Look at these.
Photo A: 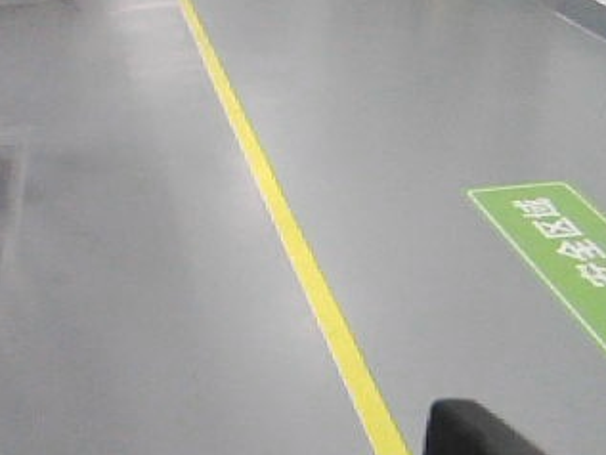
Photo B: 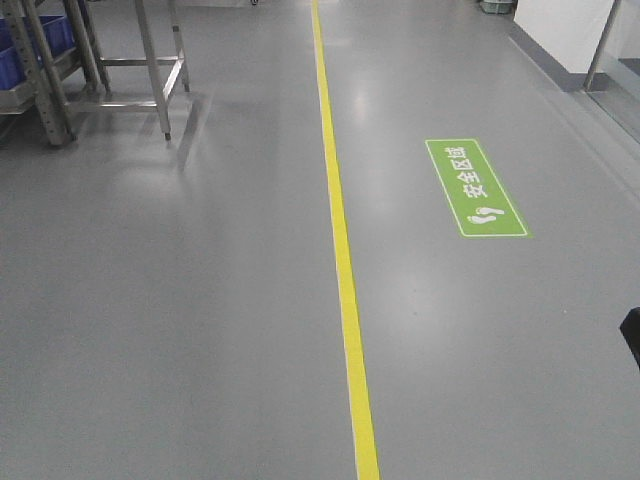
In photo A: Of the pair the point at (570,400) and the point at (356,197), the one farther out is the point at (356,197).
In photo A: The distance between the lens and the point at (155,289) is 2.04 meters.
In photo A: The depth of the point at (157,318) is 1.94 meters.
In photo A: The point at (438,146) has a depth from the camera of 2.76 meters.
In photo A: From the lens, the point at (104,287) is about 2.04 meters away.
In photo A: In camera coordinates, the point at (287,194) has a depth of 2.46 meters.
